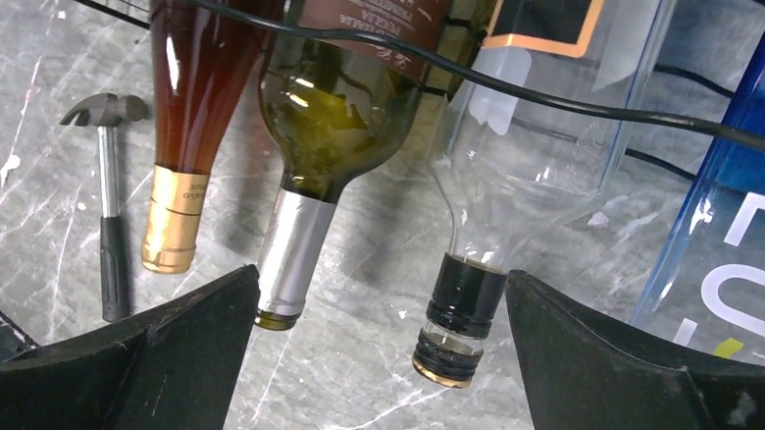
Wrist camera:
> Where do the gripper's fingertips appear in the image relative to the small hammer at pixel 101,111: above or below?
The gripper's fingertips appear below the small hammer at pixel 101,111 in the image.
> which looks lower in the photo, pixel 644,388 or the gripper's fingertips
In the photo, pixel 644,388 appears lower than the gripper's fingertips.
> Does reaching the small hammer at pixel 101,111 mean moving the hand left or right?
In the photo, the small hammer at pixel 101,111 is found to the left of the gripper.
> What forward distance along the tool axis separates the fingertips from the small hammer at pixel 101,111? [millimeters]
The small hammer at pixel 101,111 lies ahead of the gripper tips, along the gripper axis, by 165mm.
